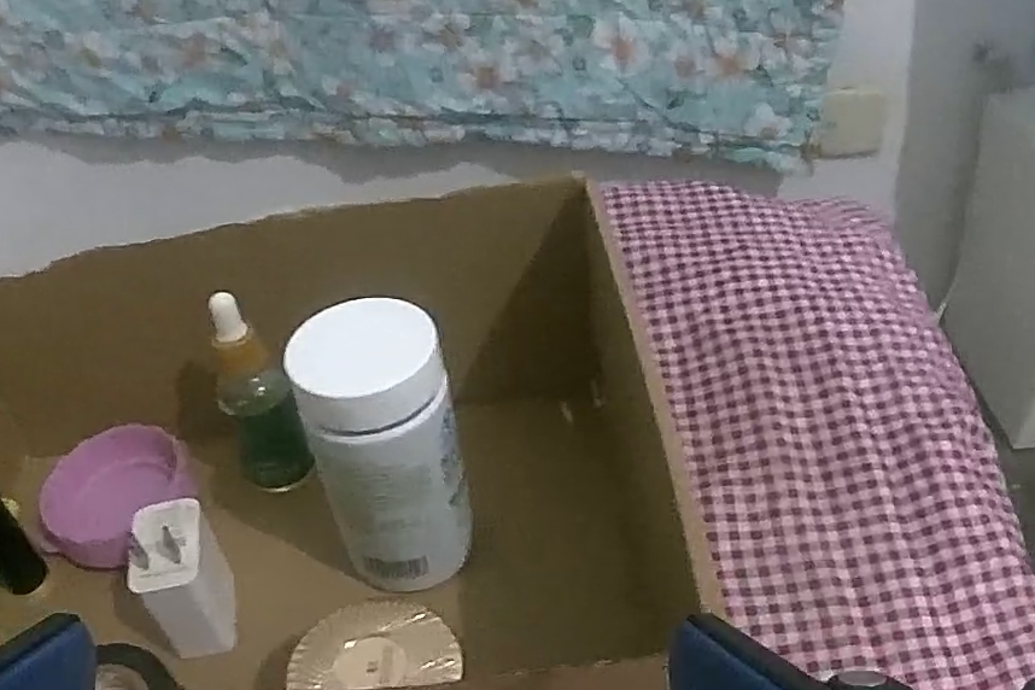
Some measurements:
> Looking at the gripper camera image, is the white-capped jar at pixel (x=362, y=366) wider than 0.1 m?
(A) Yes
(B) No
B
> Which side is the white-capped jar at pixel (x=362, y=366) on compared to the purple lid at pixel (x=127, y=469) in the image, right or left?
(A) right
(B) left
A
